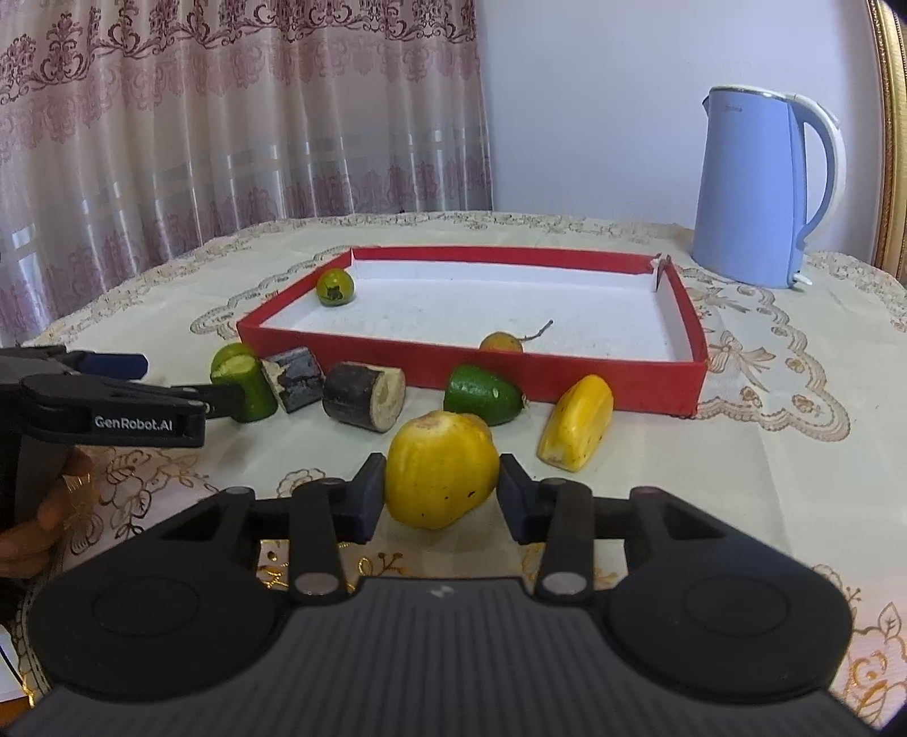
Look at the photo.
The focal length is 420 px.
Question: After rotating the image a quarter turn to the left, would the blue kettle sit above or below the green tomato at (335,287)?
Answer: above

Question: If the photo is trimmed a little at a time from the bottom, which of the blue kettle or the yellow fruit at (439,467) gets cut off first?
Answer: the yellow fruit

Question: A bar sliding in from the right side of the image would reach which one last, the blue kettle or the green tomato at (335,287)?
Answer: the green tomato

